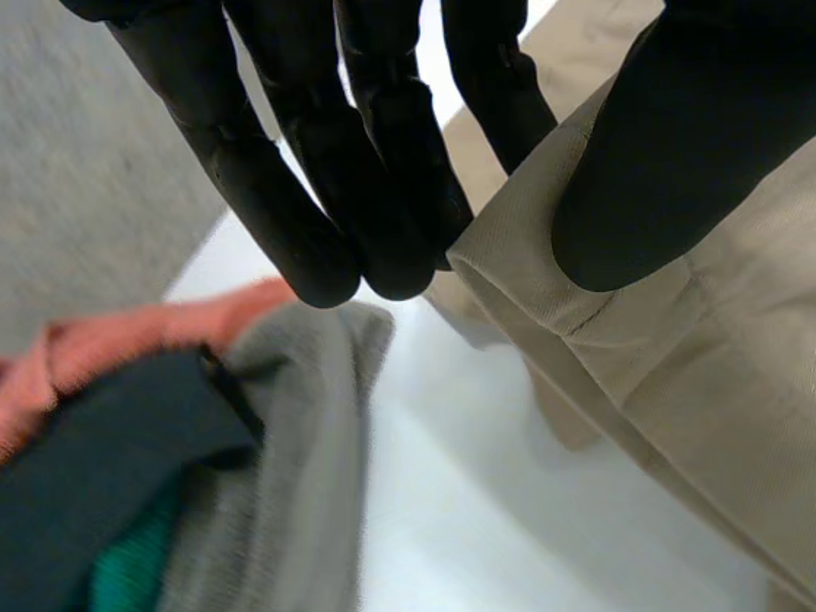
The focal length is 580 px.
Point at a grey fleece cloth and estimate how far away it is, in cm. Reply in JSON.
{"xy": [262, 570], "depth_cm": 25.2}
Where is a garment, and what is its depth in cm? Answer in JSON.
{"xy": [76, 351], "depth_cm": 34.2}
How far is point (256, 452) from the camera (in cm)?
29.5
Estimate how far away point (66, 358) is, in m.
0.339
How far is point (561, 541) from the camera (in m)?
0.231
